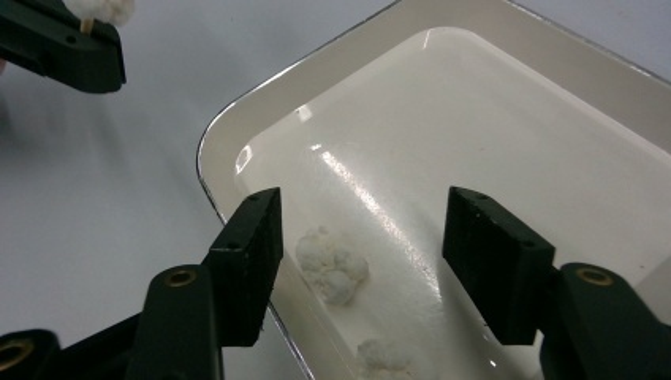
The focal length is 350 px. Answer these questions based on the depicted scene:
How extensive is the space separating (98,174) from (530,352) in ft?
0.632

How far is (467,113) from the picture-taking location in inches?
5.69

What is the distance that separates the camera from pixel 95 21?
11.1 centimetres

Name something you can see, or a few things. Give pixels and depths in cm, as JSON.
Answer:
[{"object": "loose cotton ball", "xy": [333, 265], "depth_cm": 11.4}, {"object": "white tray", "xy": [208, 149], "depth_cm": 14.0}]

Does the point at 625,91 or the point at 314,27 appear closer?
the point at 625,91

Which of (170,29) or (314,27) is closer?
(314,27)

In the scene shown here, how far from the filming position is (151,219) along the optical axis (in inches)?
5.87

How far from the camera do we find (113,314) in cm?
13.1

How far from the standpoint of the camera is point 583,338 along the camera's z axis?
5.1 cm

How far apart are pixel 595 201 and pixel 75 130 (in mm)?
243

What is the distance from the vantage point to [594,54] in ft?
0.421

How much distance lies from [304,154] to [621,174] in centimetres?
11.8

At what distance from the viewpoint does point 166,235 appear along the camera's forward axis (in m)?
0.144

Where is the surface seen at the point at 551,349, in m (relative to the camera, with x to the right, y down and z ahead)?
(0.039, 0.029, 0.062)

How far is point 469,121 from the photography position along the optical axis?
0.467 feet

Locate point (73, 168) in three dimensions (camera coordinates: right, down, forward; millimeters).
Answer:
(-131, -11, 172)

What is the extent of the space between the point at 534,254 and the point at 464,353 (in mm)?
53

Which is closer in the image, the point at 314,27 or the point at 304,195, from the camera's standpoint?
the point at 304,195
